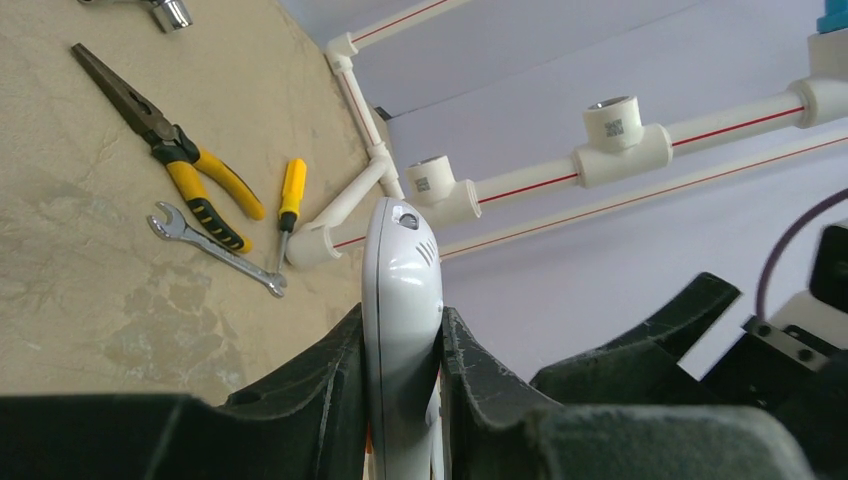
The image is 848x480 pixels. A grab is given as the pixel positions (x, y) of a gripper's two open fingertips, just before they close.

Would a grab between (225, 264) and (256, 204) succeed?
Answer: No

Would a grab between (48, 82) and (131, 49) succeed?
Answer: No

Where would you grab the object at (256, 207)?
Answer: [[133, 160], [177, 115]]

